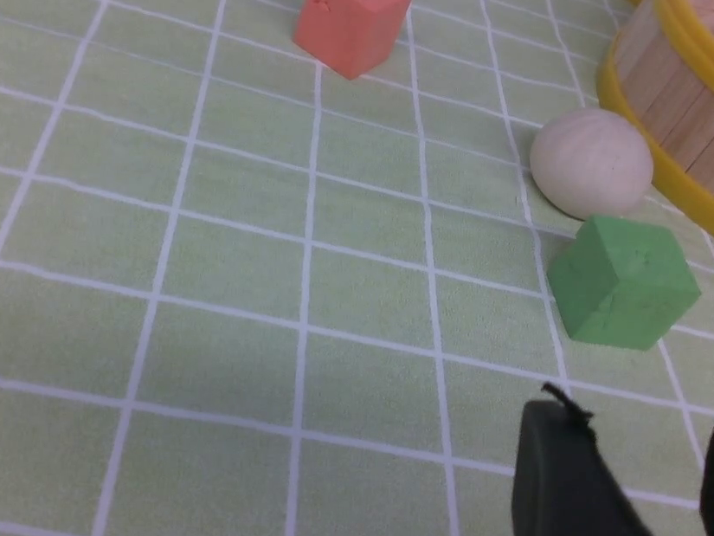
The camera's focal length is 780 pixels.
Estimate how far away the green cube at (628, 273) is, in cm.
29.4
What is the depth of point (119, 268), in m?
0.248
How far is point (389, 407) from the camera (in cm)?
24.8
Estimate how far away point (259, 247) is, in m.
0.273
